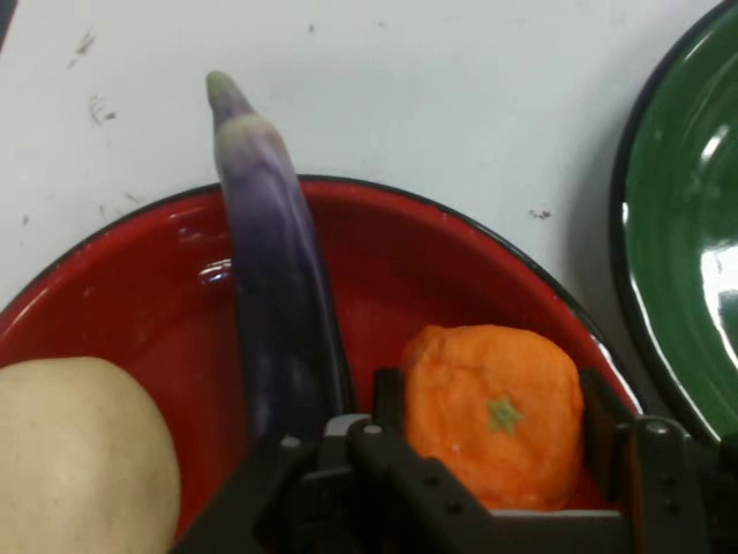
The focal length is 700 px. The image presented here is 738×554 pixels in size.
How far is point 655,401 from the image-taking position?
0.24m

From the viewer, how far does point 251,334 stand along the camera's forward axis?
0.689ft

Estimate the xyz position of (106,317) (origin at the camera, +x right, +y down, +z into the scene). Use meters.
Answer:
(-0.097, 0.015, 0.259)

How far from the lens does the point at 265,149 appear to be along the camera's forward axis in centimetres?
21.8

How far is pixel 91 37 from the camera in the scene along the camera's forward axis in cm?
32.2

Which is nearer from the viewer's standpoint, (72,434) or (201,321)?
(72,434)

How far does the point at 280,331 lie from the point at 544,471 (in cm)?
8.9

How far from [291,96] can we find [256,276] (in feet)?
0.38

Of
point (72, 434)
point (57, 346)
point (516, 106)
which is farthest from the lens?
point (516, 106)

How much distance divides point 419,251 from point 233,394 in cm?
8.6

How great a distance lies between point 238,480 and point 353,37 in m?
0.23

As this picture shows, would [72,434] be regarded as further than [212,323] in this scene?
No

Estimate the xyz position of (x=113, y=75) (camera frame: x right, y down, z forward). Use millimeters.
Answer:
(-114, -90, 314)

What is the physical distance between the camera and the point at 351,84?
0.969 feet

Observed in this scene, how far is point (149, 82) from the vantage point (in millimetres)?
310

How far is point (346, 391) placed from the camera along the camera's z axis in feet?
0.70

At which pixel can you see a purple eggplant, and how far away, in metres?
[271,300], 0.210 metres

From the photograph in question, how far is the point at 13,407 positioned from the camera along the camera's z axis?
20.1cm
